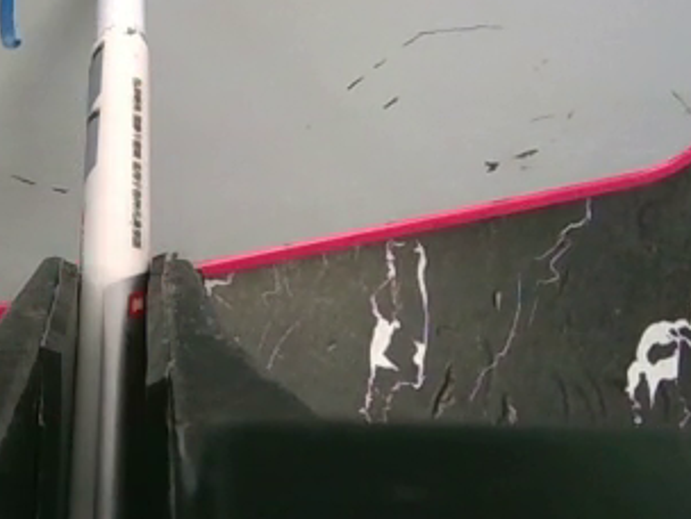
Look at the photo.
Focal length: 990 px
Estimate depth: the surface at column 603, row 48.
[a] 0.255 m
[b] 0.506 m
a
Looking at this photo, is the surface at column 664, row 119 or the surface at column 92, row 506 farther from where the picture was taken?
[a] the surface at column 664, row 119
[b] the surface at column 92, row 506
a
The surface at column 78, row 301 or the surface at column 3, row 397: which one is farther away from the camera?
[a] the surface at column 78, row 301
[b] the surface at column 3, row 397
a
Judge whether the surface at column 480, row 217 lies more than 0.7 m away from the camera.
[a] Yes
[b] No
b
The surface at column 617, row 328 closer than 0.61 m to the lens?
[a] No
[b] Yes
b
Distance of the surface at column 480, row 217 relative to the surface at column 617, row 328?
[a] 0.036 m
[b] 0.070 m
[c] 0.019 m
b
